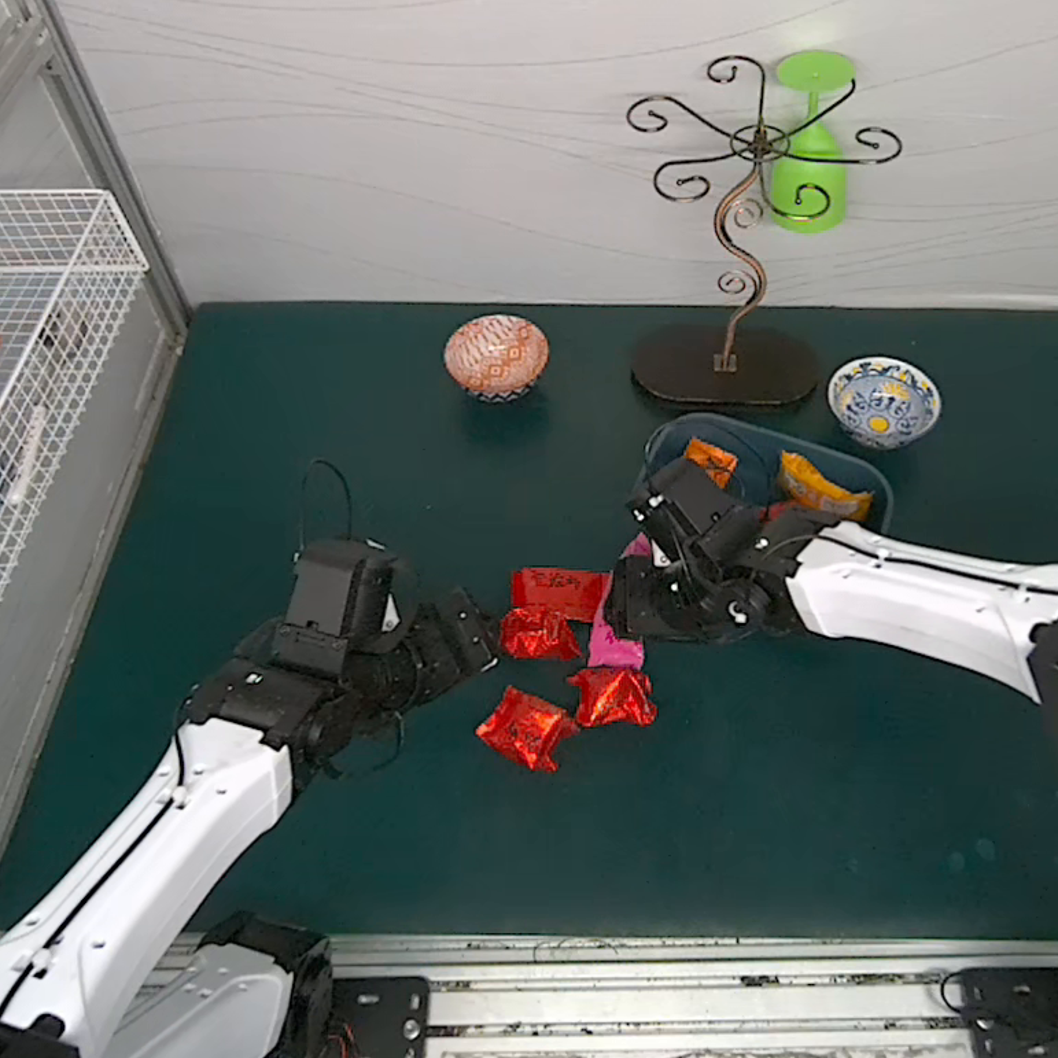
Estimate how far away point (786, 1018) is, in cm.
76.9
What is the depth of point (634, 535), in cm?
99.1
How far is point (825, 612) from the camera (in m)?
0.642
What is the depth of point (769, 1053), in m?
0.746
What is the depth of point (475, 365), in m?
1.175
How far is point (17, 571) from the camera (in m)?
0.650
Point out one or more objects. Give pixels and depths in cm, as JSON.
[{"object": "copper mug tree stand", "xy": [723, 365], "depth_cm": 117.1}, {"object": "blue yellow patterned small bowl", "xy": [892, 402], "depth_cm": 113.5}, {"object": "aluminium base rail", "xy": [686, 1010], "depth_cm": 76.2}, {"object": "orange and blue patterned bowl", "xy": [496, 356], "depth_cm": 117.7}]
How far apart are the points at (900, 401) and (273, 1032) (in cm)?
83.5
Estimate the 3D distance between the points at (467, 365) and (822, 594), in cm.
63.6
